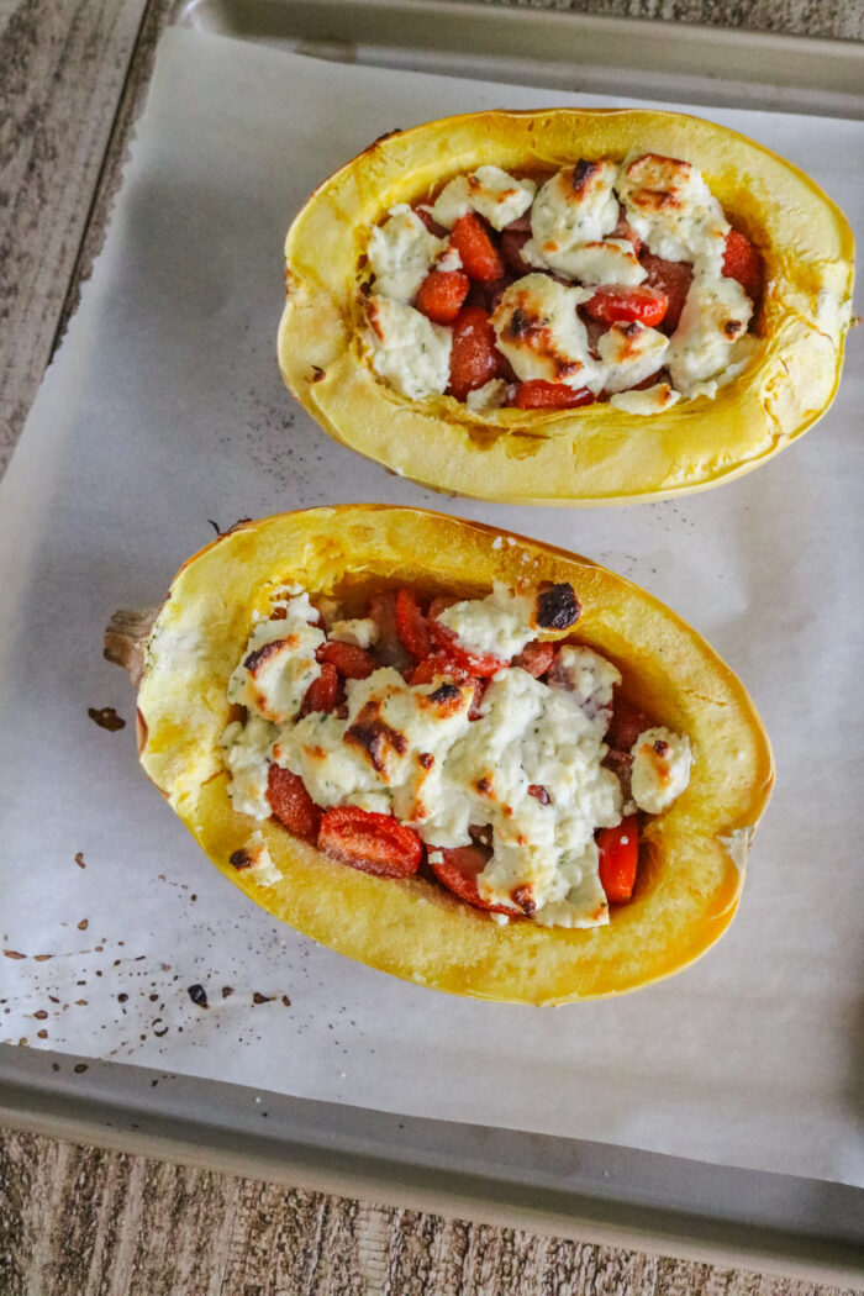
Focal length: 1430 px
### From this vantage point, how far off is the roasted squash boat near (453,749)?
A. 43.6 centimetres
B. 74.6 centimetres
A

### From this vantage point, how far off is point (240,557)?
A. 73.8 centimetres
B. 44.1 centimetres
B

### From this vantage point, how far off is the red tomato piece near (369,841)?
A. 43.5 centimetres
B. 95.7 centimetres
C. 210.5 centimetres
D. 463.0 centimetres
A

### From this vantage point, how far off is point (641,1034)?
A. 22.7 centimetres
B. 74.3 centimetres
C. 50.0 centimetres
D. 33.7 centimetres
C

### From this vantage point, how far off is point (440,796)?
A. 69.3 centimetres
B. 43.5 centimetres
B

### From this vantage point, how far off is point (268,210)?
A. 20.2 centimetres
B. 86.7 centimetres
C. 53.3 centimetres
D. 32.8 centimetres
C

